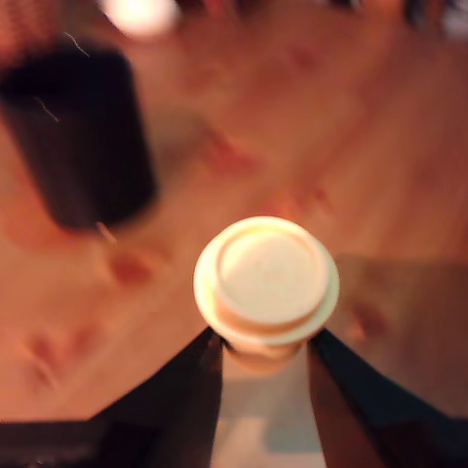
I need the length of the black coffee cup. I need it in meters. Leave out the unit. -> 0.118
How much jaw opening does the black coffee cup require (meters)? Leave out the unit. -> 0.074
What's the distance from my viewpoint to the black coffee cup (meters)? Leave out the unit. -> 0.266
